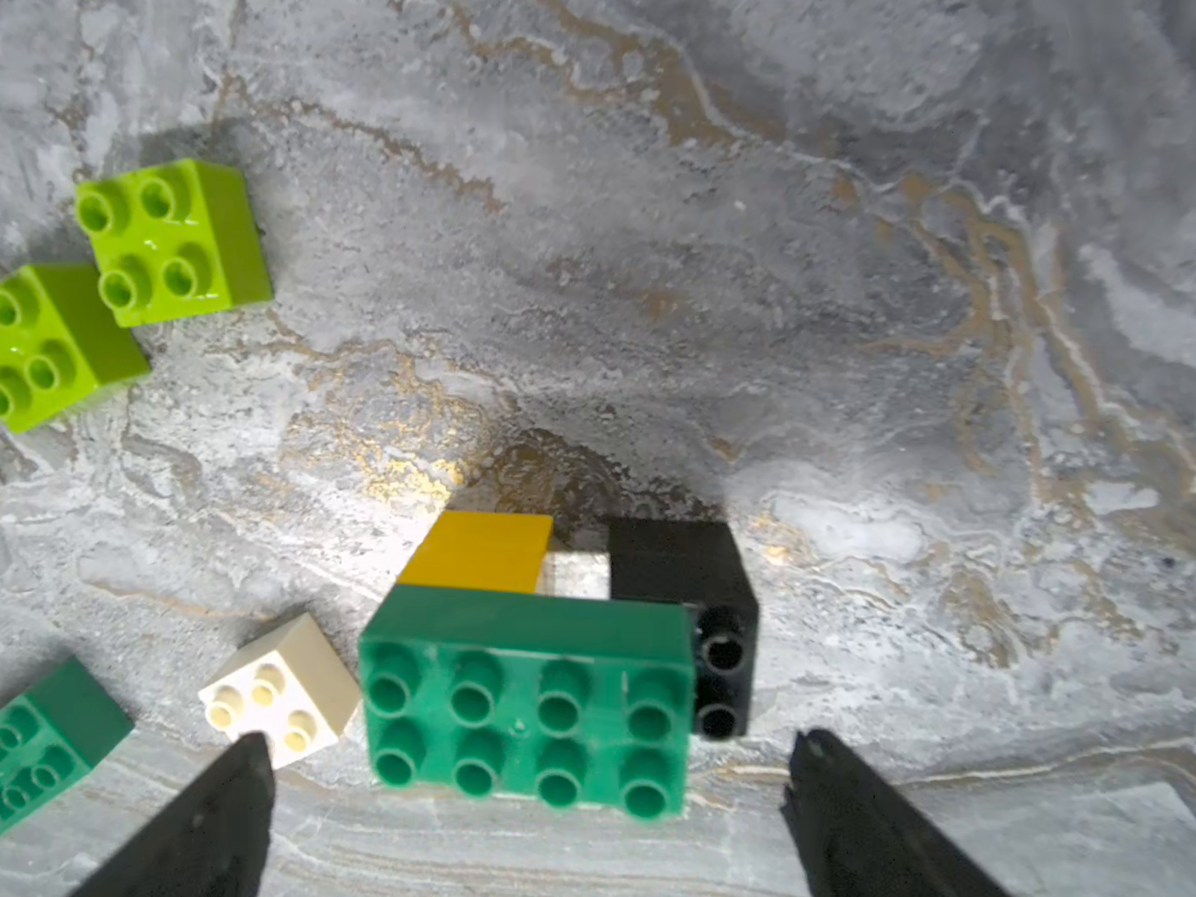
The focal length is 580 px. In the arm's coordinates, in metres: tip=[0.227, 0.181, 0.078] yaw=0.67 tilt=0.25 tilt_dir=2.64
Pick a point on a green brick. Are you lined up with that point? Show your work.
Green brick: at (522, 694)
Where the gripper would land: (548, 733)
Gap right in the picture ≈ -0.004 m
Gap up in the picture ≈ 0.006 m
Picture right, in the arm's axes = (cos(yaw), sin(yaw)) = (cos(0.67), sin(0.67)) = (0.784, 0.621)
Picture up, in the arm's axes = (-sin(yaw), cos(yaw)) = (-0.621, 0.784)
Move = gap right × picture right + gap up × picture up = -0.004 × (0.784, 0.621) + 0.006 × (-0.621, 0.784) = (-0.007, 0.002) m
New position = tip + move = (0.227, 0.181) + (-0.007, 0.002) = (0.220, 0.183) m
Length of the move = √((-0.007)² + 0.002²) = 0.007 m
Lined up (within 0.02 m)? 0.007 < 0.02, so yes
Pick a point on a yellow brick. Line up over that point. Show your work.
Yellow brick: at (482, 552)
Where the gripper would land: (548, 733)
Gap right in the picture ≈ -0.019 m
Gap up in the picture ≈ 0.015 m
Picture right, in the arm's axes = (cos(yaw), sin(yaw)) = (cos(0.67), sin(0.67)) = (0.784, 0.621)
Picture up, in the arm's axes = (-sin(yaw), cos(yaw)) = (-0.621, 0.784)
Move = gap right × picture right + gap up × picture up = -0.019 × (0.784, 0.621) + 0.015 × (-0.621, 0.784) = (-0.024, 0.000) m
New position = tip + move = (0.227, 0.181) + (-0.024, 0.000) = (0.203, 0.181) m
Length of the move = √((-0.024)² + 0.000²) = 0.024 m
Already lined up (within 0.02 m)? 0.024 ≥ 0.02, so no
